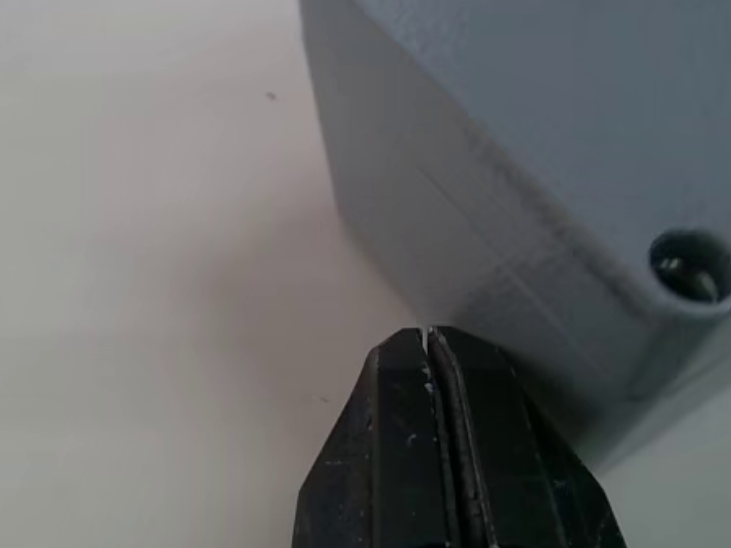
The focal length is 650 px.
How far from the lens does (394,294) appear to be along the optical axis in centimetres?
11.9

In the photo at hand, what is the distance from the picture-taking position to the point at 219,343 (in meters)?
0.117

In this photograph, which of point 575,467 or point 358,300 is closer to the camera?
point 575,467

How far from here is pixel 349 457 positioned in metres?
0.067

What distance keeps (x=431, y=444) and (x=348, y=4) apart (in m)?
0.050

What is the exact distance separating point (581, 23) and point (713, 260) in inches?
1.18

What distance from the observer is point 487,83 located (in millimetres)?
66

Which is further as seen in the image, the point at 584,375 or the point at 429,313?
the point at 429,313

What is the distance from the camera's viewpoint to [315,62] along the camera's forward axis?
9.1 cm

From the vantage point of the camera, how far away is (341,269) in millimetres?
123

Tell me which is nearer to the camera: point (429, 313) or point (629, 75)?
point (629, 75)

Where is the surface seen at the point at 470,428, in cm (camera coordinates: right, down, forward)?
(1.1, 1.6, 6.8)

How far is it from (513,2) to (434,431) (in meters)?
0.048

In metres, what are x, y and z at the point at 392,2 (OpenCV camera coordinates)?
(0.003, -0.030, 0.071)

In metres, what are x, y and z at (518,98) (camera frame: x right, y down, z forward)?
(0.015, -0.018, 0.065)

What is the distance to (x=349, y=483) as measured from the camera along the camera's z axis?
0.063m

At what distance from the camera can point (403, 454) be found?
0.212ft

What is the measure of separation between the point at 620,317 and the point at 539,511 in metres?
0.020

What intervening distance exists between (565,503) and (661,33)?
0.050 metres

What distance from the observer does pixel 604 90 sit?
65 millimetres
